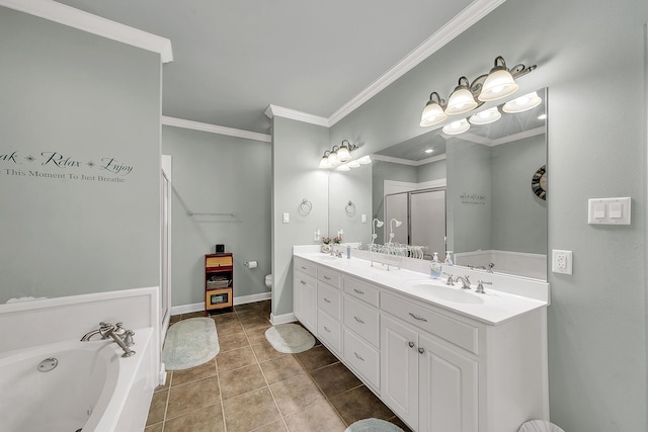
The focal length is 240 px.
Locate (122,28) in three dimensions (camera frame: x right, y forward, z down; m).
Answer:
(-1.48, 1.75, -1.37)

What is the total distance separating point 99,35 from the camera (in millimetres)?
1717

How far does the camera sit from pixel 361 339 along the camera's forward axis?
1.80m

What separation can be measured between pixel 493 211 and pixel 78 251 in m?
2.81

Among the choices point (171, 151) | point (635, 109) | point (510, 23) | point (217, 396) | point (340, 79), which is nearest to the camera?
point (635, 109)

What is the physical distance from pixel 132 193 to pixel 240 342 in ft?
5.77

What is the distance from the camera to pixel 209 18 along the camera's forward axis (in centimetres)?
169

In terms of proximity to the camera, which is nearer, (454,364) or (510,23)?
(454,364)

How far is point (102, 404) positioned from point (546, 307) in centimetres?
217

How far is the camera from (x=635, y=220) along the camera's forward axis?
3.39ft

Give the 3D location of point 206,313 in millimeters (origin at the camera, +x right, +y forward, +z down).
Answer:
(-1642, 3320, 1353)

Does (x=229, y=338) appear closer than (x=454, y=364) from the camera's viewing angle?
No

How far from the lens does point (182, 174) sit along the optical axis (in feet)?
11.0

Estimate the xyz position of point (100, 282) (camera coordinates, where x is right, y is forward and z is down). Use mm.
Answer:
(-1595, 1704, 477)

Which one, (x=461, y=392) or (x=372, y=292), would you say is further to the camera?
(x=372, y=292)

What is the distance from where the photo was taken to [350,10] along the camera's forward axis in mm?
1616

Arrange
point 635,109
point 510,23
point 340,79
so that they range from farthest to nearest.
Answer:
point 340,79
point 510,23
point 635,109

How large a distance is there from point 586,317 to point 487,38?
170 cm

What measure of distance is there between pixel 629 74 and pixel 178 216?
162 inches

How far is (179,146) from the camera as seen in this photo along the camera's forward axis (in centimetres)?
334

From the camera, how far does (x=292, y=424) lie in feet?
4.97

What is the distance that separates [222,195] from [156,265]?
1876mm

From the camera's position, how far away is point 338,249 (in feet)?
10.1
